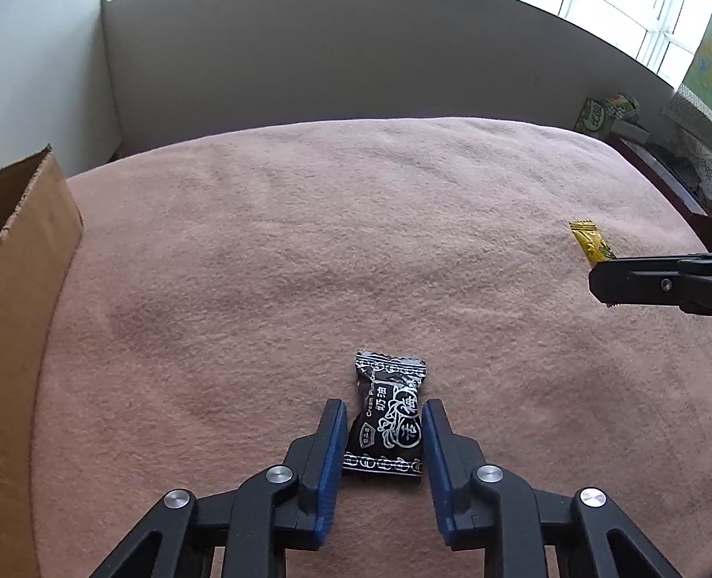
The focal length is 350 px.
Question: Point to the pink blanket, then give the depth in cm. Not visible? Then just say N/A.
Answer: (334, 230), 18.1 centimetres

Question: Locate the black candy packet and estimate the distance from the camera (cm). Not visible? Then just say N/A.
Answer: (387, 417), 11.1 centimetres

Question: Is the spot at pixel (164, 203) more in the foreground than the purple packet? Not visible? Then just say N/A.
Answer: N/A

Question: Is the spot at pixel (374, 55) or the spot at pixel (431, 348) the nearer one?
Answer: The spot at pixel (431, 348).

Question: Less than 10 centimetres between the lens and the spot at pixel (272, 473)?
Answer: Yep.

